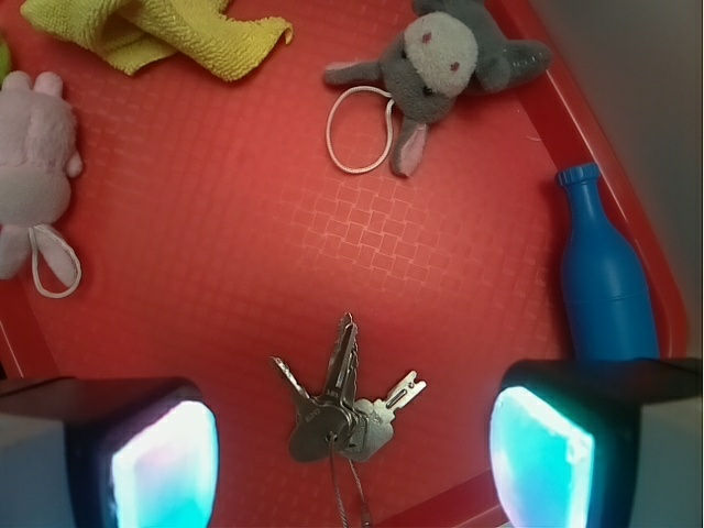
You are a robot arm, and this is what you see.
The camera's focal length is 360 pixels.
Point to the keys. (342, 407)
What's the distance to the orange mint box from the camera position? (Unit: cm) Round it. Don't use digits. No orange mint box in view.
What's the distance to the point at (185, 361) from the camera position? (Unit: cm) Round it. Don't use digits. Seventeen centimetres.
